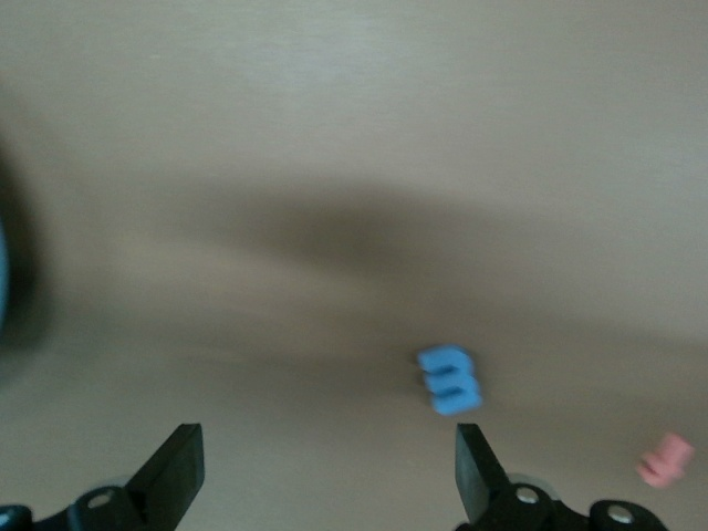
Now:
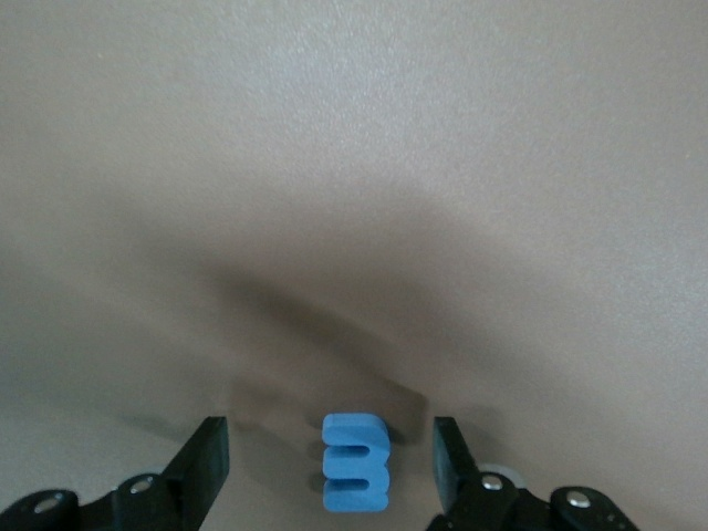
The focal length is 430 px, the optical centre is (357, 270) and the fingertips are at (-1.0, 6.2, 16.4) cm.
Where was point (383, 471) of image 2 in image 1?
[471, 380]
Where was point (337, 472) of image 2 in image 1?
[440, 388]
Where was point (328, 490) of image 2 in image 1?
[435, 400]
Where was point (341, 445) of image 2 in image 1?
[437, 370]
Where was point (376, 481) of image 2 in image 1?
[468, 388]
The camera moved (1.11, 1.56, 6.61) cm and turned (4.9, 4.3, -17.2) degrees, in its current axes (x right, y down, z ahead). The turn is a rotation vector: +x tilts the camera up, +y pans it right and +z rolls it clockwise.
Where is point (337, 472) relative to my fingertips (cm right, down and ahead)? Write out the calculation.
Same point in image 1: (440, 388)
Lens distortion: small
Corrected for the turn = (440, 388) rotated by (-4.9, -4.3, 17.2) degrees = (365, 442)
Parallax in y = 442 − 472 = -30 px
Pixels from centre = 442 − 270 = 172 px
Depth = (focal length × move down − pixels from centre × move ahead) / parallax = (430 × 1.56 − 172 × 6.61) / (-30) = (670.8 − 1136.92) / (-30) = -466.12 / (-30) = 15.5 cm
Right of the camera = (x − centre x) × depth / focal length = (337 − 357) × 15.5 / 430 = -0.7 cm
Down from the camera = (y − centre y) × depth / focal length = (472 − 270) × 15.5 / 430 = 7.3 cm
Offset = (right, down, depth) − fingertips = (-0.7, 7.3, 15.5) − (-1.0, 6.2, 16.4) = (0.3, 1.1, -0.9) cm
Between the fingers? maybe
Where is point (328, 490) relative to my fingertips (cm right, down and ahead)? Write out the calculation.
Same point in image 1: (435, 400)
Lens distortion: small
Corrected for the turn = (435, 400) rotated by (-4.9, -4.3, 17.2) degrees = (356, 453)
Parallax in y = 453 − 490 = -37 px
Pixels from centre = 453 − 270 = 183 px
Depth = (focal length × move down − pixels from centre × move ahead) / parallax = (430 × 1.56 − 183 × 6.61) / (-37) = (670.8 − 1209.63) / (-37) = -538.83 / (-37) = 14.6 cm
Right of the camera = (x − centre x) × depth / focal length = (328 − 357) × 14.6 / 430 = -1.0 cm
Down from the camera = (y − centre y) × depth / focal length = (490 − 270) × 14.6 / 430 = 7.5 cm
Offset = (right, down, depth) − fingertips = (-1.0, 7.5, 14.6) − (-1.0, 6.2, 16.4) = (0.0, 1.3, -1.8) cm
Between the fingers? maybe
